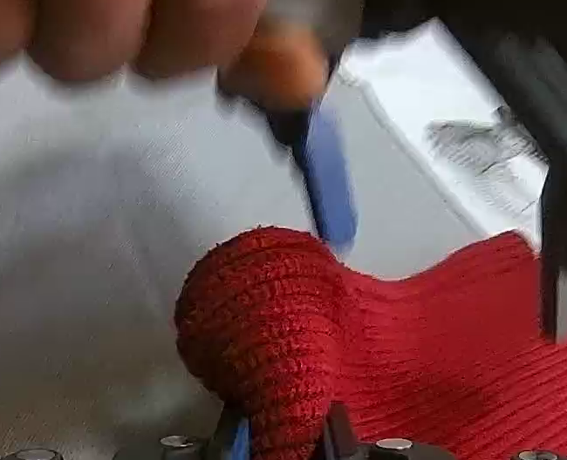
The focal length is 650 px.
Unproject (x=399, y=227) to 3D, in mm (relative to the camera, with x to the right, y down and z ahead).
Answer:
(64, -1, 354)

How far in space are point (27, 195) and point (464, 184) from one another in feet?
0.889

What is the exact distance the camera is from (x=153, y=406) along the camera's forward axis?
0.228 metres

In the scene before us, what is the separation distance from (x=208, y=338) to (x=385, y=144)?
0.963ft

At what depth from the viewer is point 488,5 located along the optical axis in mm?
138

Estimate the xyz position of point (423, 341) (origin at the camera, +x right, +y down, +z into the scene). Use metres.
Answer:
(0.054, 0.043, 0.248)

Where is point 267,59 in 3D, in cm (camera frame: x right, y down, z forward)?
(-0.3, -3.5, 13.1)

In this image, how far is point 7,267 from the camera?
0.814 feet

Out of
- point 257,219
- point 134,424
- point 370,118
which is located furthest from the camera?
point 370,118

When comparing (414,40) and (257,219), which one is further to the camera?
(414,40)

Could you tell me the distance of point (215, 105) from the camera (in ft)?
1.233

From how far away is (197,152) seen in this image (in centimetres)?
34.0

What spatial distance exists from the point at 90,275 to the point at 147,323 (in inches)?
1.27

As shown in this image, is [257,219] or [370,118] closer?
[257,219]

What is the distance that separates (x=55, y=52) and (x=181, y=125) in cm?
25.3

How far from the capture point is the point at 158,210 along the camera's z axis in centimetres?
29.9

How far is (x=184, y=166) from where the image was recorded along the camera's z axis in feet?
1.076

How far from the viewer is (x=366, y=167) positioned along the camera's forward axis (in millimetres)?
385

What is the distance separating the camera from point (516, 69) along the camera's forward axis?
145mm

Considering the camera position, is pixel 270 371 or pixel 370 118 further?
pixel 370 118

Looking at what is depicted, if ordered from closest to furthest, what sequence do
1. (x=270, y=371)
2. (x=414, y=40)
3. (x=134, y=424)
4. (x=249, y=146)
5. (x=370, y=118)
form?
(x=270, y=371), (x=134, y=424), (x=249, y=146), (x=370, y=118), (x=414, y=40)

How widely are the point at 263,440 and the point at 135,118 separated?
0.250 m

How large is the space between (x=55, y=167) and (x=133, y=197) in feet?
0.134
